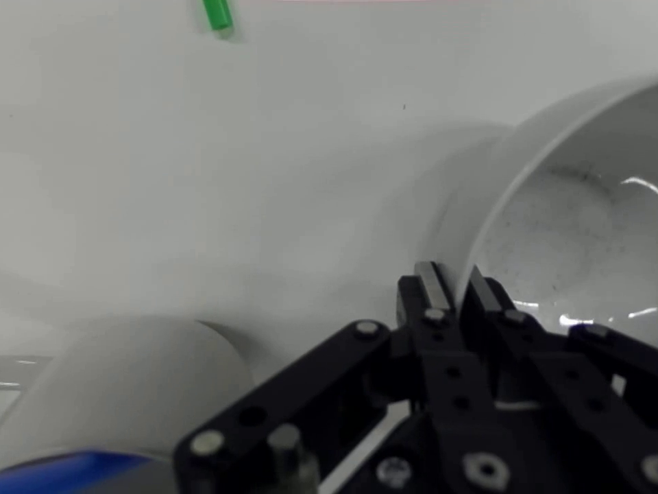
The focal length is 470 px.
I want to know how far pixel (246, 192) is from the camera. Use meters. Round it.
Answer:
around 0.20 m
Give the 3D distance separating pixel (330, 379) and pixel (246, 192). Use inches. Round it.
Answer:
around 5 in
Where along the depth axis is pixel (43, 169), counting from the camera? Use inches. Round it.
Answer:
around 7 in
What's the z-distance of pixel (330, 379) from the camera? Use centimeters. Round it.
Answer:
around 10 cm
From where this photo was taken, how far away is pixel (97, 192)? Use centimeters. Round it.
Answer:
around 19 cm
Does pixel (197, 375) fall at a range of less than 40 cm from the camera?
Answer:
yes
